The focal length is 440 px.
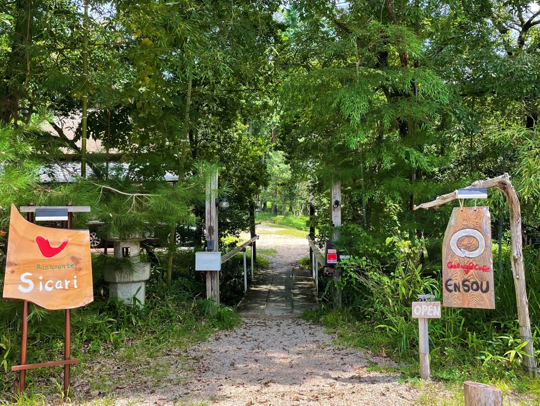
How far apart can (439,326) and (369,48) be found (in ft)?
10.3

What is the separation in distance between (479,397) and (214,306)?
355cm

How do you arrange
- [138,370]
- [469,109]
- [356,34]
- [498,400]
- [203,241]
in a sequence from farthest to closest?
1. [203,241]
2. [469,109]
3. [356,34]
4. [138,370]
5. [498,400]

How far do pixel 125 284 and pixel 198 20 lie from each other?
3.09 m

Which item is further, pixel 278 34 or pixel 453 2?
pixel 278 34

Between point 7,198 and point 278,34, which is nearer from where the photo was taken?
point 7,198

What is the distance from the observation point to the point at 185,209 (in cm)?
427

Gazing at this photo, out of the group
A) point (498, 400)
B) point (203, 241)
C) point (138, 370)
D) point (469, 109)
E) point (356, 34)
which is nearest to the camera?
point (498, 400)

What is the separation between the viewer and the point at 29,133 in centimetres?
420

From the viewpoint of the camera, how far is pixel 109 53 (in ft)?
17.6

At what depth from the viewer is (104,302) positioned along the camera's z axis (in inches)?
199

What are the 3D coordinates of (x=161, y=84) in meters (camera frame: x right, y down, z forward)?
(-1.31, -1.42, 5.22)

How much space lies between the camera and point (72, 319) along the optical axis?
4337 millimetres

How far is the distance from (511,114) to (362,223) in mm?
2516

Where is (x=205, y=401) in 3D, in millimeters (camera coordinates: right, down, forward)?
(-502, 1530, 3409)

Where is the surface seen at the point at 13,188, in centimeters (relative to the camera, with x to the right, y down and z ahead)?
(-166, -9, 280)

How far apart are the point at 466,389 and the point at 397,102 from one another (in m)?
3.26

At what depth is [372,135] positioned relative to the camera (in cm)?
565

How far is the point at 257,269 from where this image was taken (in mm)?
10690

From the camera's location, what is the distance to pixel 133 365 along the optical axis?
163 inches

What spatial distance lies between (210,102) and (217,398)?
16.1ft

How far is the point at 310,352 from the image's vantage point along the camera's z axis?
4.70 metres

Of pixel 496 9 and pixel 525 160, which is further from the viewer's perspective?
pixel 496 9
